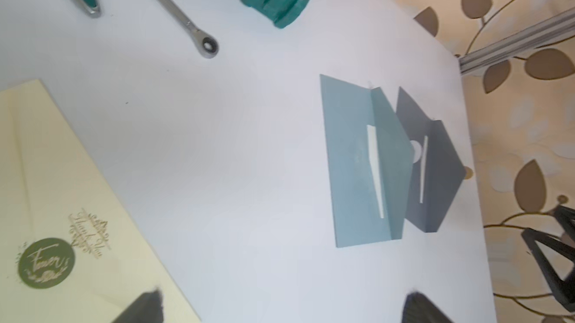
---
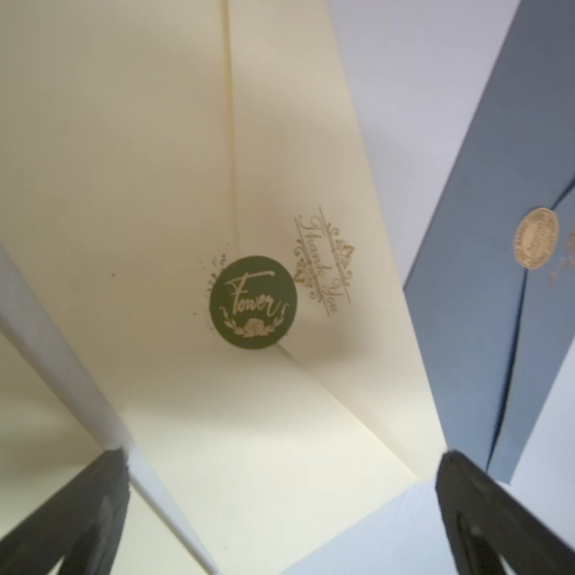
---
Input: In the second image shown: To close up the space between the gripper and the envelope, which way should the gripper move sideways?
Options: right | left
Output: left
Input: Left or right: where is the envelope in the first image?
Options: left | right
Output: left
